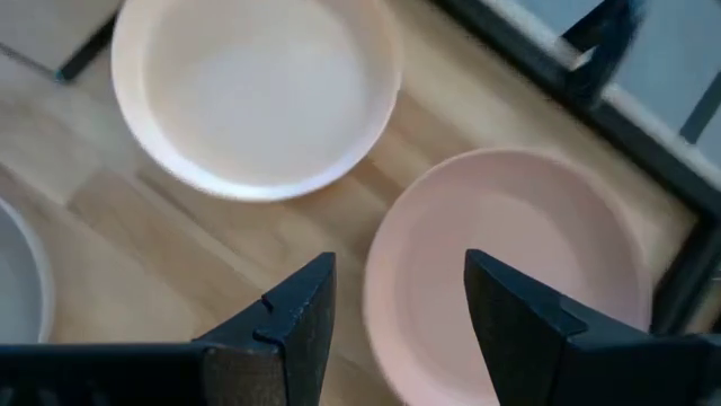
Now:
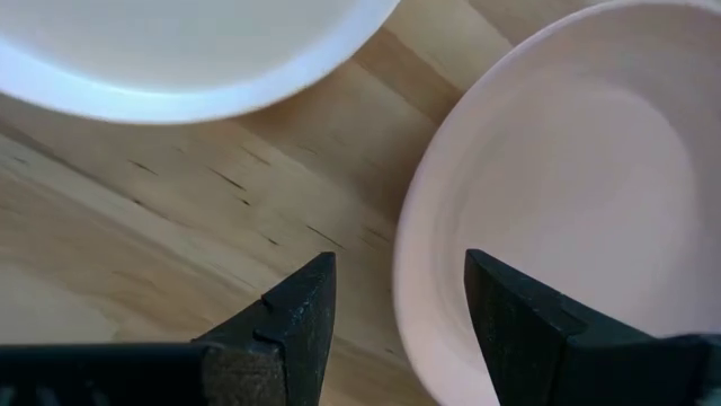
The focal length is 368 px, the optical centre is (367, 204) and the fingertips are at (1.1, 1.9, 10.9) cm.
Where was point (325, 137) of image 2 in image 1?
[334, 216]
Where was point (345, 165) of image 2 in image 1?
[342, 233]
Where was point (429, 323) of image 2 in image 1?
[395, 344]
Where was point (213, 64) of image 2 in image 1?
[277, 174]
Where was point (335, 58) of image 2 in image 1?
[339, 170]
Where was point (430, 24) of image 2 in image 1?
[393, 157]
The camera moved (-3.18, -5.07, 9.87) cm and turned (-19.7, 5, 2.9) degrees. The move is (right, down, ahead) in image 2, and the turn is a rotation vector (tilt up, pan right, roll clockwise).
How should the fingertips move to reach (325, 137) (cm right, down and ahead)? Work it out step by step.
In image 1: (334, 216)
Lens distortion: small
With the camera's turn undone = (334, 216) rotated by (19.7, -5, -2.9) degrees = (296, 88)
Shift in y = 88 - 137 = -49 px
Pixels from centre = 88 - 204 = -116 px
Depth = (focal length * move down - pixels from centre * move ahead) / shift = (368 * (-5.07) - (-116) * 9.87) / (-49) = (-1865.76 - (-1144.92)) / (-49) = -720.84 / (-49) = 14.7 cm
Right of the camera = (x - centre x) * depth / focal length = (325 - 367) * 14.7 / 368 = -1.7 cm
Down from the camera = (y - centre y) * depth / focal length = (137 - 204) * 14.7 / 368 = -2.7 cm
From the fingertips = (right, down, depth) - fingertips = (-1.7, -2.7, 14.7) - (1.1, 1.9, 10.9) = (-2.8, -4.6, 3.8) cm
Between the fingers? no
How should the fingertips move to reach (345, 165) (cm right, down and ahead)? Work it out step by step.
In image 1: (342, 233)
Lens distortion: small
With the camera's turn undone = (342, 233) rotated by (19.7, -5, -2.9) degrees = (306, 106)
Shift in y = 106 - 165 = -59 px
Pixels from centre = 106 - 204 = -98 px
Depth = (focal length * move down - pixels from centre * move ahead) / shift = (368 * (-5.07) - (-98) * 9.87) / (-59) = (-1865.76 - (-967.26)) / (-59) = -898.5 / (-59) = 15.2 cm
Right of the camera = (x - centre x) * depth / focal length = (345 - 367) * 15.2 / 368 = -0.9 cm
Down from the camera = (y - centre y) * depth / focal length = (165 - 204) * 15.2 / 368 = -1.6 cm
From the fingertips = (right, down, depth) - fingertips = (-0.9, -1.6, 15.2) - (1.1, 1.9, 10.9) = (-2.0, -3.5, 4.3) cm
Between the fingers? no
